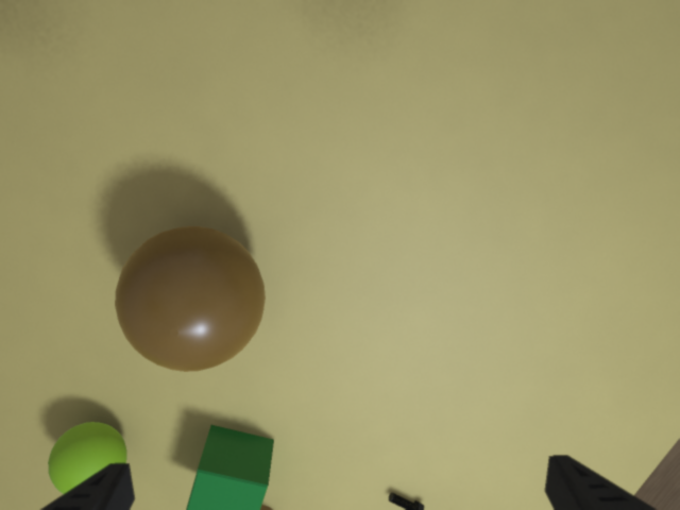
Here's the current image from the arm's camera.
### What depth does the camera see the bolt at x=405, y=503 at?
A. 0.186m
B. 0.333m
B.

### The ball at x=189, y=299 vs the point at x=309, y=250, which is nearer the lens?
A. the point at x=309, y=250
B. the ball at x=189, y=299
B.

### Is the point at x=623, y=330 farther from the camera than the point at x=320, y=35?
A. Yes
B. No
A.

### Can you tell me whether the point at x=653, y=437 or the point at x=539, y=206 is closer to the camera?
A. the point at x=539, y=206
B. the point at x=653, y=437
A.

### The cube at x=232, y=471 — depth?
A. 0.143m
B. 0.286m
B.

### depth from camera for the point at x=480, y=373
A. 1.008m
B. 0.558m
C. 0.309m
C.

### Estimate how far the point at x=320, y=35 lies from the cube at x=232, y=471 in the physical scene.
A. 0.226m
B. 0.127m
A.

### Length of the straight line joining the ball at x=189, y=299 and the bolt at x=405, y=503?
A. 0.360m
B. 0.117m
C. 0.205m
C.

